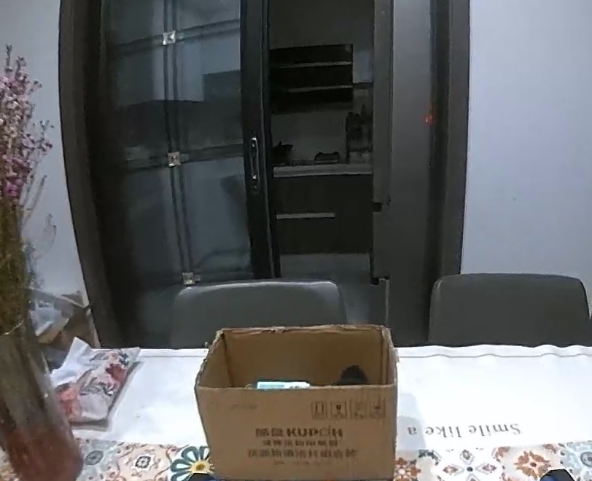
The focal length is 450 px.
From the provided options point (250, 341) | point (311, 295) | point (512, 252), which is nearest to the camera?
point (250, 341)

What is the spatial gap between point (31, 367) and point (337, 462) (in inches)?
16.66

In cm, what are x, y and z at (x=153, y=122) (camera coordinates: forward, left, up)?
(174.8, 58.8, 50.5)

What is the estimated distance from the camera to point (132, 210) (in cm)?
187.1

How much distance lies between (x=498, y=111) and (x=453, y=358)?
1.042m

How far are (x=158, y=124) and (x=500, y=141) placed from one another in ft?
4.264

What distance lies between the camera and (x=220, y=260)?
1.869m

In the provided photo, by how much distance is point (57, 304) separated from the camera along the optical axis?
1.752 meters

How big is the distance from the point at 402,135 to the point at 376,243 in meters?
0.470

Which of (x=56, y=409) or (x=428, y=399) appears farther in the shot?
(x=428, y=399)

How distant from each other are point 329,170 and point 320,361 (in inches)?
117.67

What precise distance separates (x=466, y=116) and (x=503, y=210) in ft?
1.220

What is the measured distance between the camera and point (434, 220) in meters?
1.750

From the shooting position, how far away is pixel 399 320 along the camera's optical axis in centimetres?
196.1

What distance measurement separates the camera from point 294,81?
3.602m

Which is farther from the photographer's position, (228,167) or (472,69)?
(228,167)

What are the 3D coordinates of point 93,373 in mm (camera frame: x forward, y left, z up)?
(728, 372, -213)

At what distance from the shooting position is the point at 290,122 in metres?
3.867

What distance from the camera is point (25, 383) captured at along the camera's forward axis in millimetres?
495

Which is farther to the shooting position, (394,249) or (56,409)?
(394,249)

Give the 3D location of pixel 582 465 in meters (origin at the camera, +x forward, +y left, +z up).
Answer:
(0.459, -0.384, -0.289)

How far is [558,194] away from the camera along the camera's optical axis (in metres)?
1.464

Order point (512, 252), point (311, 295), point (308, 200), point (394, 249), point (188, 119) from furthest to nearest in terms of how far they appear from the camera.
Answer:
point (308, 200)
point (394, 249)
point (188, 119)
point (512, 252)
point (311, 295)
